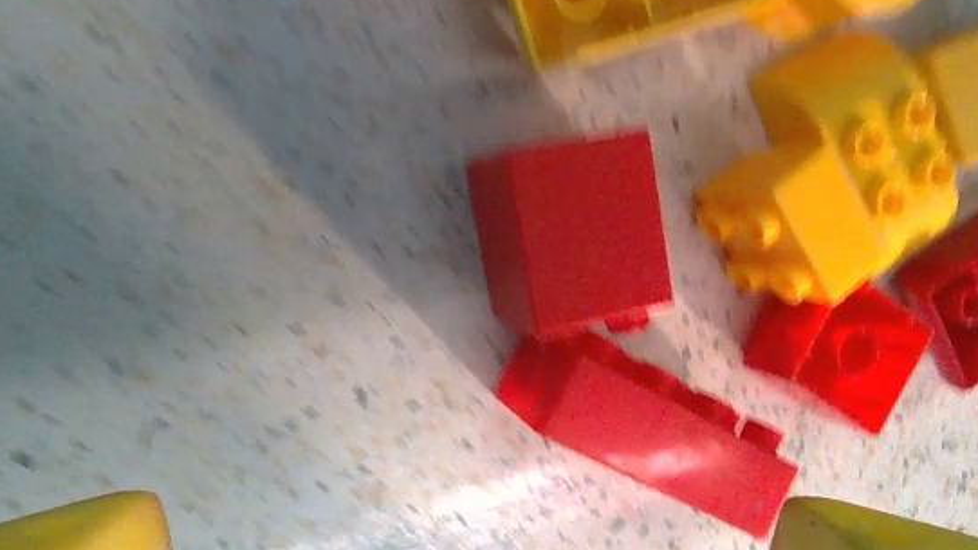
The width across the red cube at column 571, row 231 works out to 0.041 metres.
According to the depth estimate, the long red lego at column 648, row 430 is 0.154 metres from the camera.
